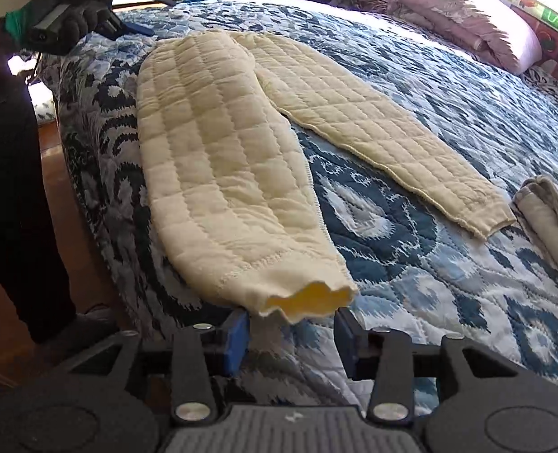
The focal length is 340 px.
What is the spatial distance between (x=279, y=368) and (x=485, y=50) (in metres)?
1.43

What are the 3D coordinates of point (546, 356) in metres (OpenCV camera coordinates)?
(0.231, 0.111, 0.206)

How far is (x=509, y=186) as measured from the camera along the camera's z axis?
15.00 inches

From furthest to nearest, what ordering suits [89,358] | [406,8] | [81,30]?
1. [406,8]
2. [81,30]
3. [89,358]

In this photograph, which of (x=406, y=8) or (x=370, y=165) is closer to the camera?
(x=370, y=165)

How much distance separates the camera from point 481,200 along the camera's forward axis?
31.6 cm

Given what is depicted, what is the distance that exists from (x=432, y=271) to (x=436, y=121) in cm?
30.8

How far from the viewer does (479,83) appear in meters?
0.73

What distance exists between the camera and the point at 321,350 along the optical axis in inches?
7.88

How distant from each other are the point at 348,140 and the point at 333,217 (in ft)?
0.36

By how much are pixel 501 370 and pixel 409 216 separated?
0.812ft

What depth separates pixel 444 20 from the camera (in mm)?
1087

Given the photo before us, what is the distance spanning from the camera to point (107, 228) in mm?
417

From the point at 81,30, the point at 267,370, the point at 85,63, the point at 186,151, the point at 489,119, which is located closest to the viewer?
the point at 267,370

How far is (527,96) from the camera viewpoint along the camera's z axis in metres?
0.85

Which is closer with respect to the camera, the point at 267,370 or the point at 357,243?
the point at 267,370

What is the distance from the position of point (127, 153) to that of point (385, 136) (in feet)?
0.94

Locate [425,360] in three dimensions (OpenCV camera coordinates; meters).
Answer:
(0.040, 0.037, 0.082)

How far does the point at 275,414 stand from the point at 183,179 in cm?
24.0

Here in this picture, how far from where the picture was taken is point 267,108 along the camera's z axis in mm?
315

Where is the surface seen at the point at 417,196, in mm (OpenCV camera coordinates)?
(140, -31, 322)

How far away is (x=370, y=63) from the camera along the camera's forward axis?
1.865ft

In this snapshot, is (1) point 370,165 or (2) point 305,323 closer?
(2) point 305,323
